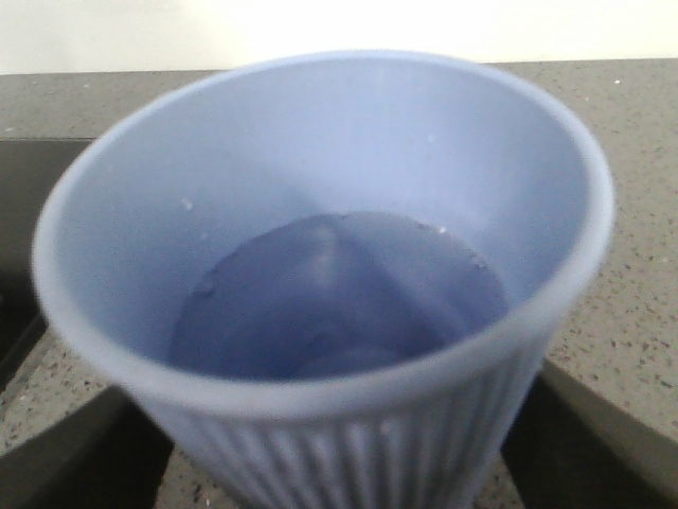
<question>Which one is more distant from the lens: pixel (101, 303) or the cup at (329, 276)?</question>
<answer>I'd go with the cup at (329, 276).</answer>
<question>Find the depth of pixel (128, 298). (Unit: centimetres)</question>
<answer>It's roughly 9.4cm from the lens.</answer>
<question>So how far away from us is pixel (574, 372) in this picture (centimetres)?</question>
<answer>Close to 16.9cm.</answer>
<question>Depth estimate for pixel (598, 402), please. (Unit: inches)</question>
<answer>3.3in from the camera.</answer>
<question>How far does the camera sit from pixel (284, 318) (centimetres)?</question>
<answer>I'd say 13.0cm.</answer>
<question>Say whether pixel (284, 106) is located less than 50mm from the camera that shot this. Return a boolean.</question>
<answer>false</answer>
